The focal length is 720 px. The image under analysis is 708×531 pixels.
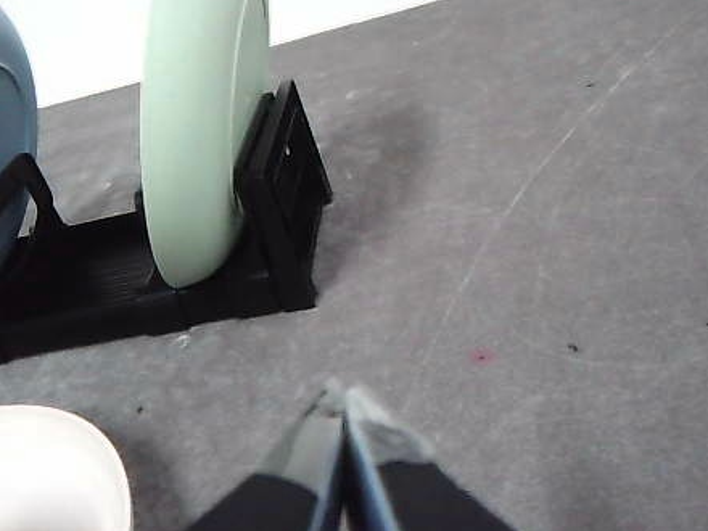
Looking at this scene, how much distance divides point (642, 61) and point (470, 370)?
293mm

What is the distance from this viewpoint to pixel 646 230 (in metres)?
0.343

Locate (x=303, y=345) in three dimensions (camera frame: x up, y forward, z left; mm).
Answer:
(-38, 345, 24)

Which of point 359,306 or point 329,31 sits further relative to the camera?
point 329,31

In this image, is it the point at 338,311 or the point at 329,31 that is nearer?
the point at 338,311

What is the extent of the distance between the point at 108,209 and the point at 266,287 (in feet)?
0.757

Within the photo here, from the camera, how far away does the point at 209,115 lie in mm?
290

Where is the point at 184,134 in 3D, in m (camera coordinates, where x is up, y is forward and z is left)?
(0.051, 0.282, 0.066)

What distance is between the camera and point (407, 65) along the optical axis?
1.986ft

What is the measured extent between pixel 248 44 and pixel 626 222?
20.0 cm

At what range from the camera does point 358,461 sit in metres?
0.102

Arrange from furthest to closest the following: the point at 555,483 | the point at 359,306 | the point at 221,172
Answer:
1. the point at 359,306
2. the point at 221,172
3. the point at 555,483

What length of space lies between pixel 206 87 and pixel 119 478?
154 millimetres

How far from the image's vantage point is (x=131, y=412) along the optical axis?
0.340m

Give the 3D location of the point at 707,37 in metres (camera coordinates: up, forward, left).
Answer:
(0.151, 0.487, -0.234)

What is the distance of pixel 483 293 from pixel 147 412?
16.6cm

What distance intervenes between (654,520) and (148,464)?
199 millimetres

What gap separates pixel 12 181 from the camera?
432 mm

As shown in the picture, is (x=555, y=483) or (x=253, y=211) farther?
(x=253, y=211)

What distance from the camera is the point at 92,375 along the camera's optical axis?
1.221 ft

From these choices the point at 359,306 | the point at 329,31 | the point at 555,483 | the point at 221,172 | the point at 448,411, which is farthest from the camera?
the point at 329,31

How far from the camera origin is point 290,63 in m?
0.696

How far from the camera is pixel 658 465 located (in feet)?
0.794
